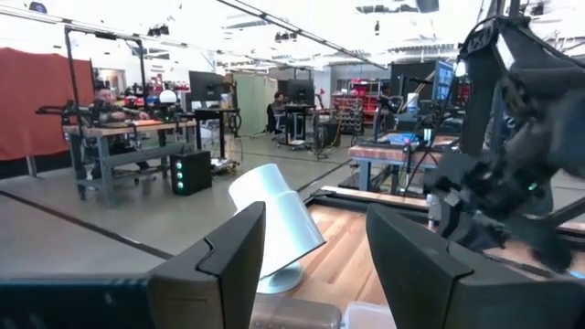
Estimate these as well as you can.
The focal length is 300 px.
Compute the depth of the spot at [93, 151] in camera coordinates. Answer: 3.60 m
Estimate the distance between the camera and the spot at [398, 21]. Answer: 5.38 m
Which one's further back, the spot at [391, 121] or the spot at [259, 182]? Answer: the spot at [391, 121]
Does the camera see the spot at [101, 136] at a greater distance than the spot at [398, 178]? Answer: yep
